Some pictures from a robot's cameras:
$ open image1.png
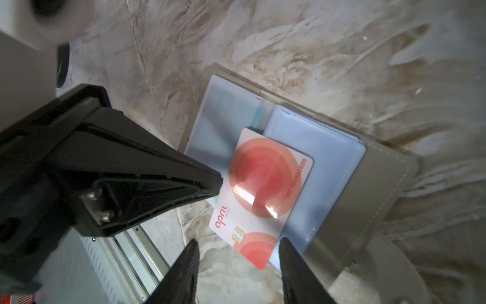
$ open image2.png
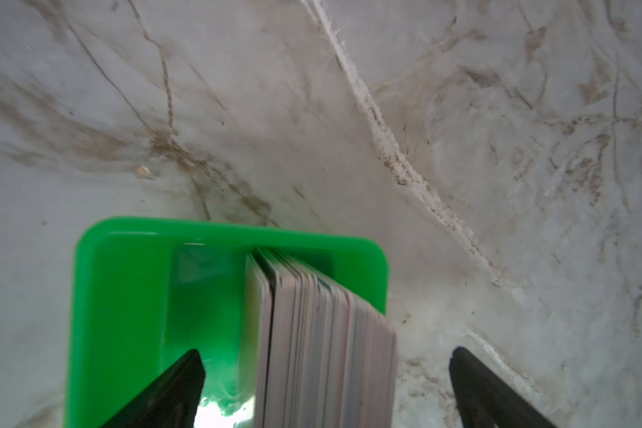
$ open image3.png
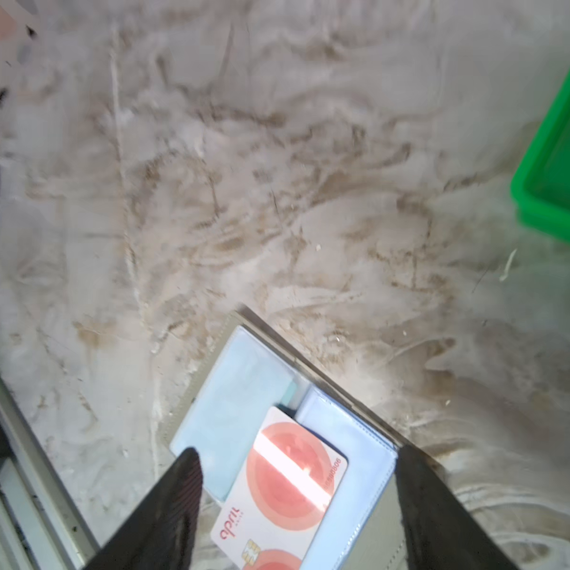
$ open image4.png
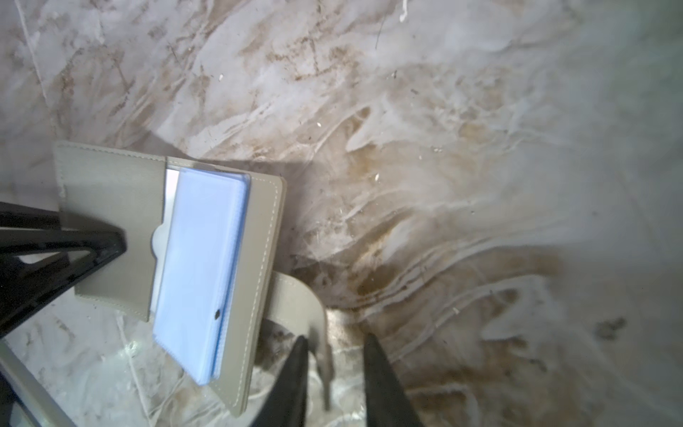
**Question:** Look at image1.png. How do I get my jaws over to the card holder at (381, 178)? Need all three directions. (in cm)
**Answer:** right: 8.2 centimetres; up: 3.0 centimetres; forward: 1.8 centimetres

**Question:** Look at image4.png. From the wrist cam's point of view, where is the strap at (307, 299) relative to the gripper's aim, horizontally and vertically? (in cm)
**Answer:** left: 1.2 centimetres; up: 0.8 centimetres

